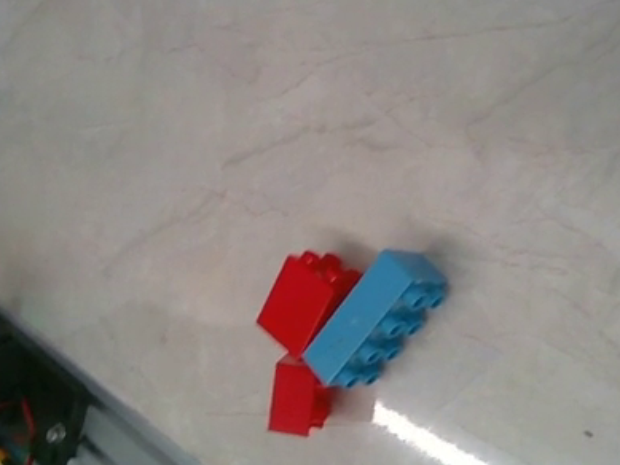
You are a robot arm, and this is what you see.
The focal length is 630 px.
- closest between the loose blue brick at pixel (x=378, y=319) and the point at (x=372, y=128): loose blue brick at pixel (x=378, y=319)
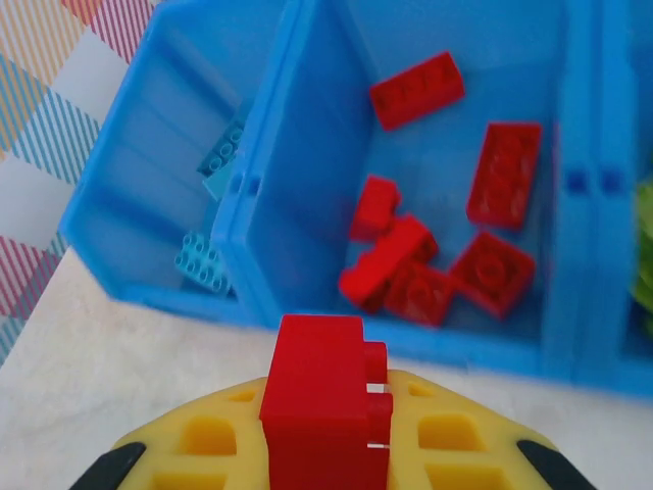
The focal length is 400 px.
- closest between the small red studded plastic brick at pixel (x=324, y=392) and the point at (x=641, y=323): small red studded plastic brick at pixel (x=324, y=392)
